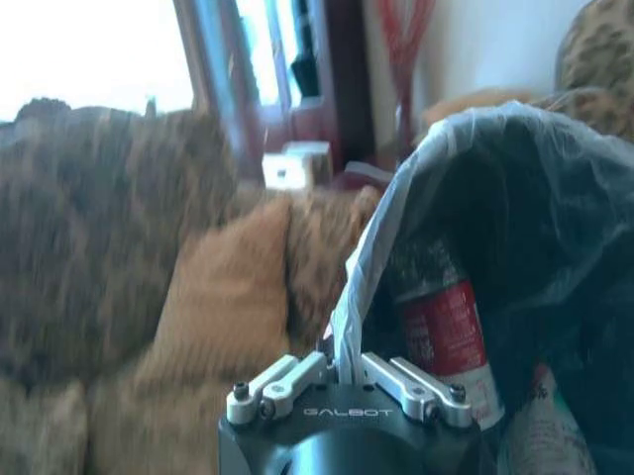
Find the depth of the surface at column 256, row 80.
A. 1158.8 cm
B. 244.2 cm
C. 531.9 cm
B
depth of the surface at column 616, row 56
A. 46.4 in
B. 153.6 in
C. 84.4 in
A
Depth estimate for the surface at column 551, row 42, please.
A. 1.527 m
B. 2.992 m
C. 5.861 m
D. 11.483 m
A
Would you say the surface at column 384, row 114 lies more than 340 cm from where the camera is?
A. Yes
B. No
B
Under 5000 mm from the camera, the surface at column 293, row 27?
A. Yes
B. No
A
